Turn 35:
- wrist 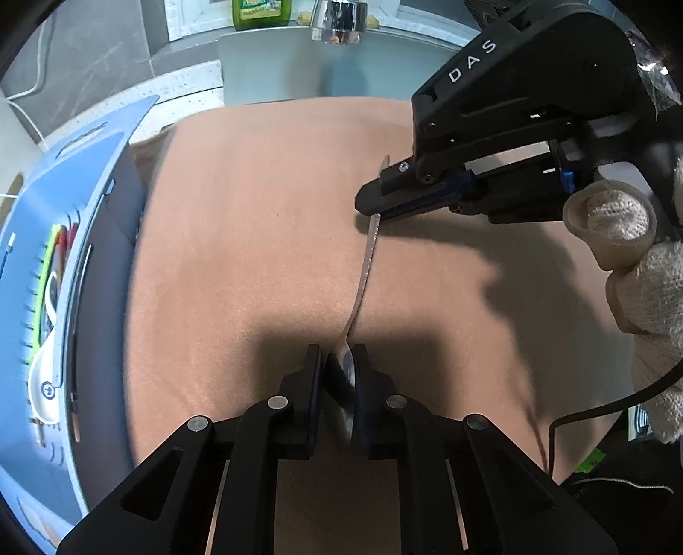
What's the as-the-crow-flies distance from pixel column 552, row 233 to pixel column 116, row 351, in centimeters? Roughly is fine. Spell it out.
Thirty-seven centimetres.
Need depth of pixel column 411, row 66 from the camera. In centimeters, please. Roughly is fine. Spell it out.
Twenty-five centimetres.
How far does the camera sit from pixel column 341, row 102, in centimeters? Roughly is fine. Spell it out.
Twenty-three centimetres.
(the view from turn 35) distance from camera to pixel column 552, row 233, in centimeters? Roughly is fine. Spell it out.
Twenty centimetres.
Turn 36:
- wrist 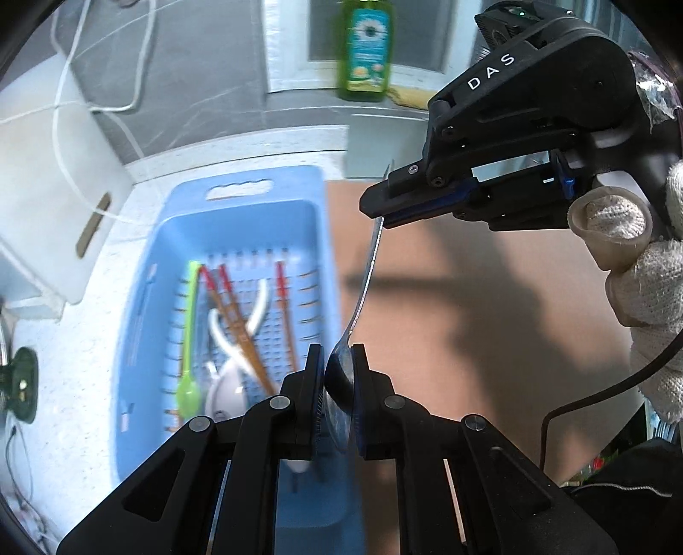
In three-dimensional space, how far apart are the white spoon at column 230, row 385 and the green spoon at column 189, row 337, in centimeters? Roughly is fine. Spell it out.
Seven centimetres.
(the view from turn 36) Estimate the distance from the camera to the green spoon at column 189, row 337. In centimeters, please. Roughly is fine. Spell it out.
Twenty-three centimetres.
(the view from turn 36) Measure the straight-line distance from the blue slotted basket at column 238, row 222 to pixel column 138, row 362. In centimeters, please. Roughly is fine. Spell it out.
Seventeen centimetres.
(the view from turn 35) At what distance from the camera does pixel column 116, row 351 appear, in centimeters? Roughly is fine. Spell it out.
Eleven centimetres.
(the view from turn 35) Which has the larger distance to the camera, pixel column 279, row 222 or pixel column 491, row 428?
Pixel column 279, row 222.
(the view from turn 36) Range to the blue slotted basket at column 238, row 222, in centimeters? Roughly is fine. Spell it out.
Twenty-five centimetres.
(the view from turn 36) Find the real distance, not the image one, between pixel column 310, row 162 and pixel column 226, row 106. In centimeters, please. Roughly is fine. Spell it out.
Eighteen centimetres.
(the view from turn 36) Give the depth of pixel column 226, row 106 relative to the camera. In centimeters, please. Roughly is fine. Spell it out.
Thirty-three centimetres.
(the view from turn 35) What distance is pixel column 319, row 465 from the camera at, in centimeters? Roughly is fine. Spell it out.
Eleven centimetres.
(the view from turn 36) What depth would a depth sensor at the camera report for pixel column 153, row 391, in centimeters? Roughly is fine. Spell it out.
Eighteen centimetres.
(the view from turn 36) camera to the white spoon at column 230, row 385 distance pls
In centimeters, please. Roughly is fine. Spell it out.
Twenty centimetres.
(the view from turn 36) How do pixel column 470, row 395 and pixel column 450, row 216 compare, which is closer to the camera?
Pixel column 470, row 395.
